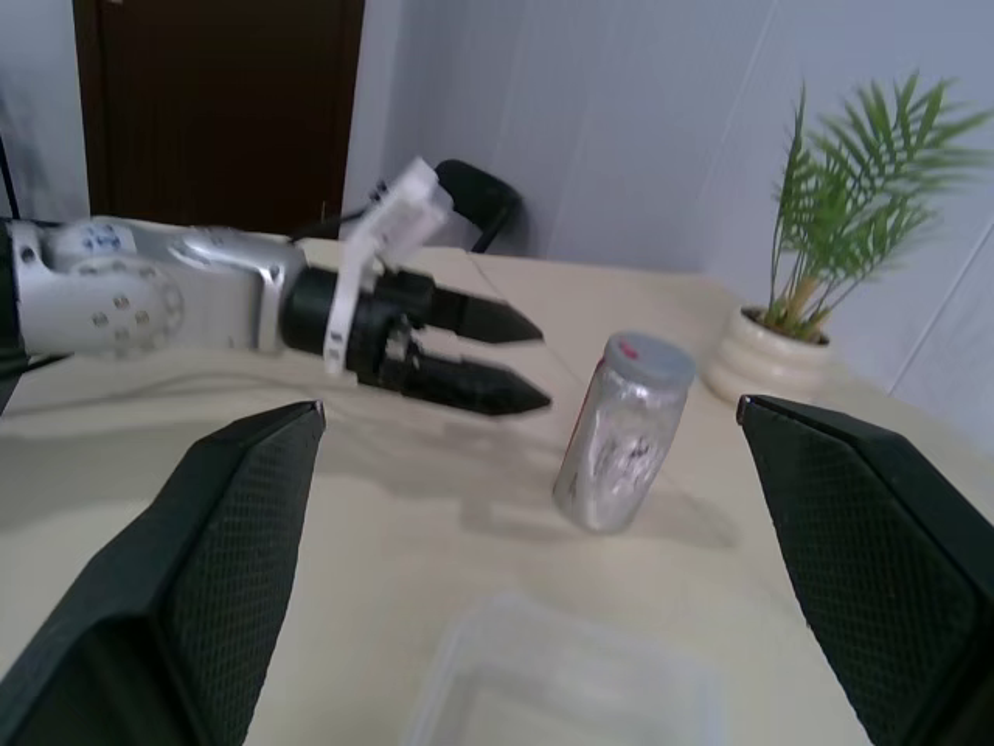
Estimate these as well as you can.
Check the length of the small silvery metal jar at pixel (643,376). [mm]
Roughly 119 mm.
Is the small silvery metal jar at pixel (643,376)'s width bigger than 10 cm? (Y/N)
N.
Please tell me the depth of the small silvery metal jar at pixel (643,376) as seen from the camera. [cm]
Roughly 33.1 cm.
